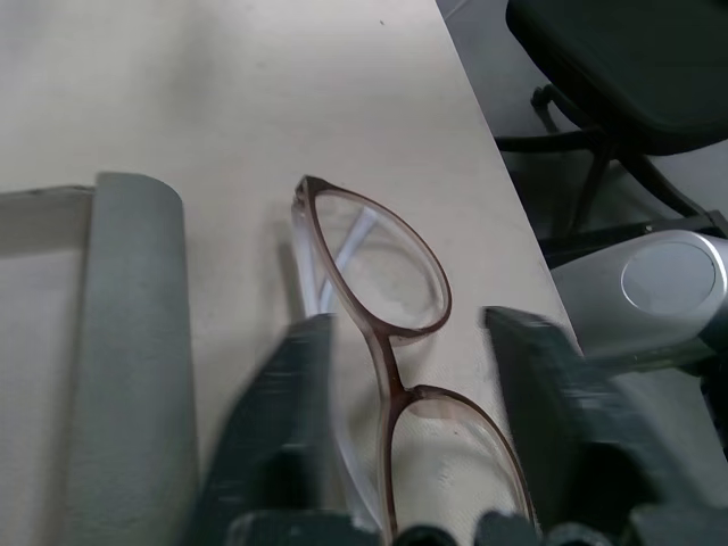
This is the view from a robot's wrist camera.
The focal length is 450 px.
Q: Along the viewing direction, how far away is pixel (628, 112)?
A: 668 mm
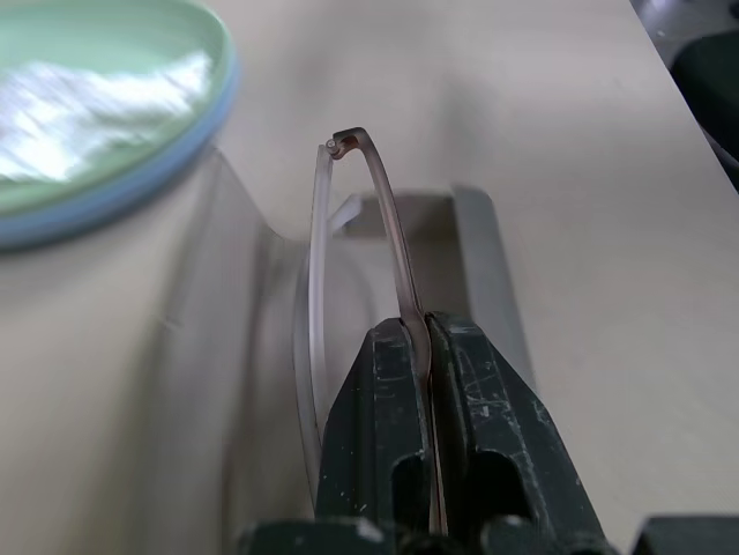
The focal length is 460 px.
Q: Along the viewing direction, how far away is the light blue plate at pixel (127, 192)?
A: 178 mm
